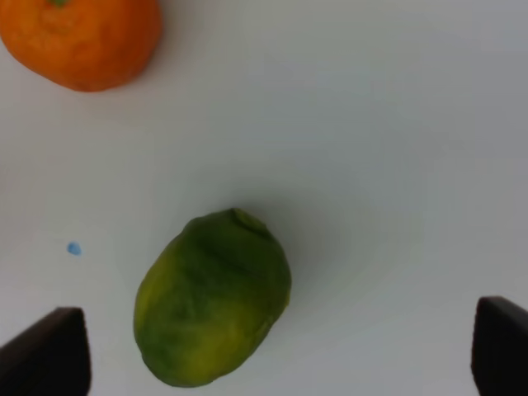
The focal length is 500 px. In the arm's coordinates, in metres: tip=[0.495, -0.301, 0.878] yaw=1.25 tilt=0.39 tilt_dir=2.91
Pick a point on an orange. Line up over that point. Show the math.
Orange: pixel (91, 45)
Where the gripper would land: (281, 268)
Gap right in the image ≈ -0.083 m
Gap up in the image ≈ 0.100 m
Image right, in the arm's axes = (cos(yaw), sin(yaw)) = (cos(1.25), sin(1.25)) = (0.315, 0.949)
Image up, in the arm's axes = (-sin(yaw), cos(yaw)) = (-0.949, 0.315)
Move = gap right * image right + gap up * image up = -0.083 * (0.315, 0.949) + 0.100 * (-0.949, 0.315) = (-0.121, -0.047) m
Goal = tip + move = (0.495, -0.301) + (-0.121, -0.047) = (0.374, -0.348) m
Distance to move = sqrt((-0.121)^2 + (-0.047)^2) = 0.130 m
Lined up before moving (within 0.02 m)? 0.130 >= 0.02, so no
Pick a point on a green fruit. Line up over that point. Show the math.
Green fruit: pixel (213, 294)
Where the gripper would land: (281, 268)
Gap right in the image ≈ -0.029 m
Gap up in the image ≈ -0.009 m
Image right, in the arm's axes = (cos(yaw), sin(yaw)) = (cos(1.25), sin(1.25)) = (0.315, 0.949)
Image up, in the arm's axes = (-sin(yaw), cos(yaw)) = (-0.949, 0.315)
Move = gap right * image right + gap up * image up = -0.029 * (0.315, 0.949) + (-0.009) * (-0.949, 0.315) = (-0.001, -0.030) m
Goal = tip + move = (0.495, -0.301) + (-0.001, -0.030) = (0.494, -0.331) m
Distance to move = sqrt((-0.001)^2 + (-0.030)^2) = 0.030 m
Lined up before moving (within 0.02 m)? 0.030 >= 0.02, so no
